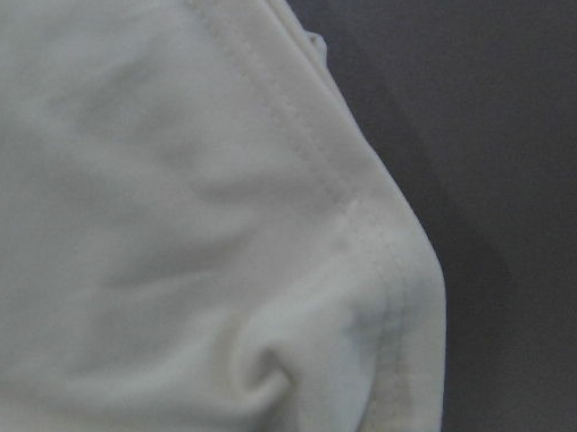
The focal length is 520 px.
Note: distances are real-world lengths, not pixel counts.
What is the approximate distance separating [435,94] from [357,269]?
0.060 m

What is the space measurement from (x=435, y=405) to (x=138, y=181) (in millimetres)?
109

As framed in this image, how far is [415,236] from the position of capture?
0.158 m

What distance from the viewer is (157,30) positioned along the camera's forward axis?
0.153 m

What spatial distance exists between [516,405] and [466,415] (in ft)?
0.053

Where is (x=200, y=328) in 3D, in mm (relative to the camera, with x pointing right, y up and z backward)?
(-26, -33, -154)

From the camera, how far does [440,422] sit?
0.519 feet

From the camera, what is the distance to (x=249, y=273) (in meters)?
0.153

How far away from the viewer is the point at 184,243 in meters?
0.153

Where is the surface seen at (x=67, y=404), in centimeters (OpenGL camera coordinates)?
(-6.5, -5.5, -15.4)

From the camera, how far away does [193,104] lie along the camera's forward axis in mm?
152

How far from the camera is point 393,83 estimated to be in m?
0.163

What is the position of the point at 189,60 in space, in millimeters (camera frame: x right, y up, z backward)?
(-29, 46, -153)

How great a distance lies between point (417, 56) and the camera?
6.44 inches

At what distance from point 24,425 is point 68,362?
22 mm

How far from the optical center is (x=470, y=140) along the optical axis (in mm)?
165

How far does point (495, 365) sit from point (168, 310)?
3.98 inches

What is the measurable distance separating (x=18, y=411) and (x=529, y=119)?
179mm
